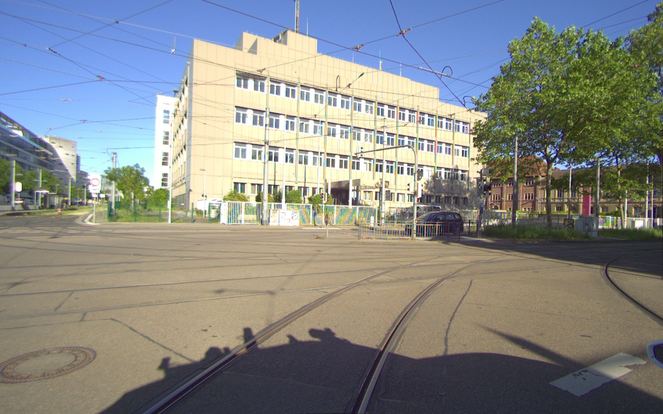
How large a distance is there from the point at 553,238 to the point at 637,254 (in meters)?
6.88

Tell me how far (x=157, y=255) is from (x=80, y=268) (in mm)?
2254

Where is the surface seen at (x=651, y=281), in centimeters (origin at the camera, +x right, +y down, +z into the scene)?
(760, 166, 813)

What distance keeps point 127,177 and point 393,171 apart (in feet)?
134

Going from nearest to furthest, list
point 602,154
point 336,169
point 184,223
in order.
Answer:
point 184,223 < point 602,154 < point 336,169

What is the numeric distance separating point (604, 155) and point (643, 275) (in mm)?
29010

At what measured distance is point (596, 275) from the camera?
8.83 m

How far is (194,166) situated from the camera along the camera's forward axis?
4342cm

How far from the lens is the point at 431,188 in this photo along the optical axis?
2518 inches

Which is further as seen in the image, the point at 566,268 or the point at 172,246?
the point at 172,246

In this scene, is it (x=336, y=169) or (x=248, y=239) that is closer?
(x=248, y=239)

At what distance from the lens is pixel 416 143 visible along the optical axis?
61.9m

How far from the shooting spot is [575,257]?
500 inches

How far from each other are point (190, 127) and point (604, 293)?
147ft

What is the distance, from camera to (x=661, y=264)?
37.5 ft

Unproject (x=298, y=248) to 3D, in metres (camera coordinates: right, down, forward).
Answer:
(-1.28, 1.36, 12.24)

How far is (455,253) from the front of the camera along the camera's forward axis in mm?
12683

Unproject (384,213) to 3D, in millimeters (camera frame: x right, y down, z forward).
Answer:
(5477, 366, 37249)

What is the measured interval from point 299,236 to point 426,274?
9.79m

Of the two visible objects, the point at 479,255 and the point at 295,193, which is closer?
the point at 479,255

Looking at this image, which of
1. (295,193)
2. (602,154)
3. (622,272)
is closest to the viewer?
(622,272)

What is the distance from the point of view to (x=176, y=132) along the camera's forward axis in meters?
62.7

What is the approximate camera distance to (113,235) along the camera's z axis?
569 inches
